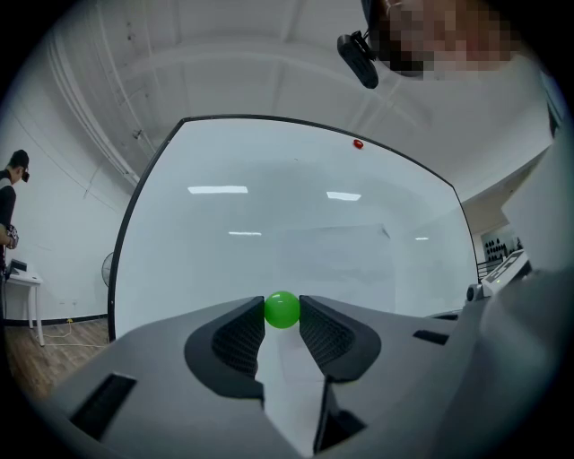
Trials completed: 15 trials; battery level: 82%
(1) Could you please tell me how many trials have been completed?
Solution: 15 trials have been completed.
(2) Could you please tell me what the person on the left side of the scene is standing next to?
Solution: A small white table.
(3) How much distance separates the camera from the green ball at pixel 281,309? I need it in meters. Just the number.
Solution: 0.099
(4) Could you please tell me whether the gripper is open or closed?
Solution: The gripper is nearly closed, with its jaws held slightly apart.
(5) Pixel 284,193: more than 0.3 meters from the lens or not? Yes or no?
Solution: No
(6) Which would the camera see as farther away: pixel 359,294 or pixel 315,190?
Solution: pixel 315,190
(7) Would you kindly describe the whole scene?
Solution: This is a wide fisheye view of a bright indoor room with white walls, dominated by a large whiteboard with a dark frame. The gripper's grey and black jaws reach in from the bottom, and a person in a dark cap stands at the left edge. Another person's pixelated face appears at the top right.
